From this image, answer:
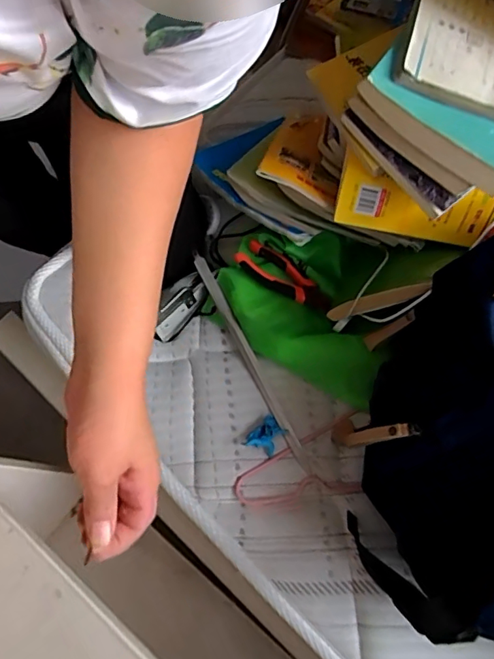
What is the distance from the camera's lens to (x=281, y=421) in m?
0.586

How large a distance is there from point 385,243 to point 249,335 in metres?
0.204

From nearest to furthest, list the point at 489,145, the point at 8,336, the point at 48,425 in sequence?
the point at 489,145
the point at 8,336
the point at 48,425

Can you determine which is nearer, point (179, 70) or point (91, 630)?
point (179, 70)

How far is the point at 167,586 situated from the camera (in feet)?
2.833

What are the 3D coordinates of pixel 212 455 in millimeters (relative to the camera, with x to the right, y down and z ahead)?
(-38, 143, 585)

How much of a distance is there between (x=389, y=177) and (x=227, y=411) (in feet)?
1.087

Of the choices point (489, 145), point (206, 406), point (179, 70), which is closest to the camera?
point (179, 70)

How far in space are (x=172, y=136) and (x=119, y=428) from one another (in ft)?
0.651

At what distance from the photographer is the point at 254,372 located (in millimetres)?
617

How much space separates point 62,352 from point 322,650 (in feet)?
1.485

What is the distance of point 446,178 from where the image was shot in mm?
445

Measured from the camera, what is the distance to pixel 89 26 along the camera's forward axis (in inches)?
8.80

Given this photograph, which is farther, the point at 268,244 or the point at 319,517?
the point at 268,244

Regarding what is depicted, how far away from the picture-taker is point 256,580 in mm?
553

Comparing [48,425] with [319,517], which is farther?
[48,425]

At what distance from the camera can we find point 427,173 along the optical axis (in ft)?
1.488

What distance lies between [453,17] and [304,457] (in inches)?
19.16

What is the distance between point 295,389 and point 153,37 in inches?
18.44

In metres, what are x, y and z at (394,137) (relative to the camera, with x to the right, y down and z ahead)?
(0.144, -0.187, 0.446)

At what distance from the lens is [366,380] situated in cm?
58.6

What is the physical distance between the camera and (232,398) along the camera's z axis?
0.608m

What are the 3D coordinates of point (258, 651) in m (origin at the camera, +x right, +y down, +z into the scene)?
(0.022, 0.504, 0.831)
